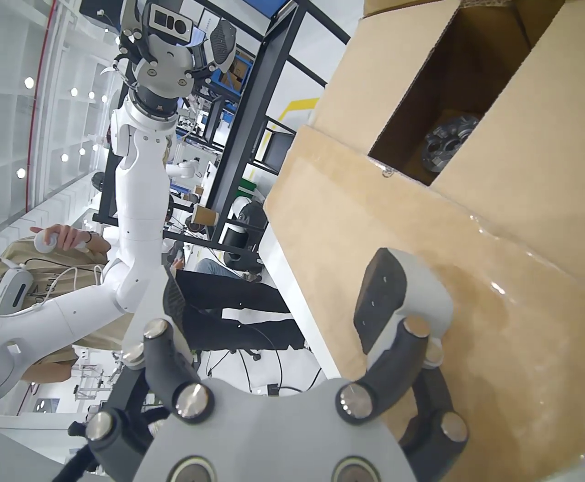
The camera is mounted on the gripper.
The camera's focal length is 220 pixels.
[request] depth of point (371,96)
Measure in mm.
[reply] 174 mm
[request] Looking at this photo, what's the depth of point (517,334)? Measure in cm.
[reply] 7.5 cm
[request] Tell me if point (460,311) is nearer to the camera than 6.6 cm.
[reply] no
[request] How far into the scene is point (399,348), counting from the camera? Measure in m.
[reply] 0.068 m
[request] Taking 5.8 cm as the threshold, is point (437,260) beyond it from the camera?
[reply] yes
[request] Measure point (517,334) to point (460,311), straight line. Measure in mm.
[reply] 21 mm
